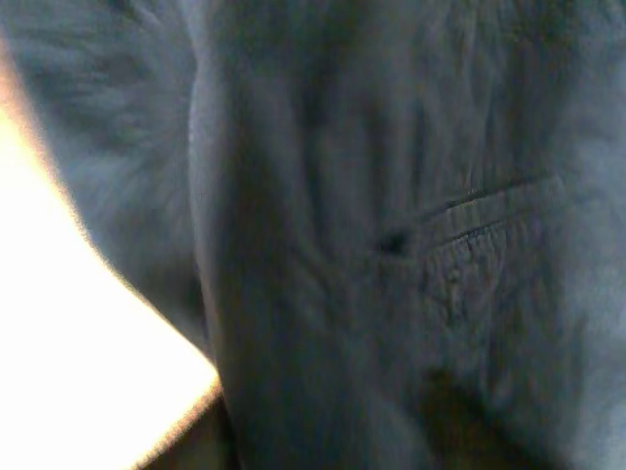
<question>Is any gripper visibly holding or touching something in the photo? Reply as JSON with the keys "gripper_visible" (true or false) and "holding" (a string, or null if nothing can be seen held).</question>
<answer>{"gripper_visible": false, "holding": null}</answer>
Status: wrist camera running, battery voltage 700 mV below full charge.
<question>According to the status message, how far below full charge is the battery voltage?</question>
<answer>The battery voltage is 700 mV below full charge.</answer>
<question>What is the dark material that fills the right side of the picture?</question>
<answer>It is dark, wrinkled fabric that looks like part of a garment.</answer>
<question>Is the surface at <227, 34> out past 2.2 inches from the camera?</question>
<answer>yes</answer>
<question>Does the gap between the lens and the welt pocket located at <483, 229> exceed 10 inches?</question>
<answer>no</answer>
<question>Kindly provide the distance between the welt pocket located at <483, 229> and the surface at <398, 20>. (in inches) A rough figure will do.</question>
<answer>~3 inches</answer>
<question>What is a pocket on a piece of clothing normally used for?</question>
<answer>It is normally used for carrying small items such as keys or coins.</answer>
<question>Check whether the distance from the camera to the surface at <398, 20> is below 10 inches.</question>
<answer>yes</answer>
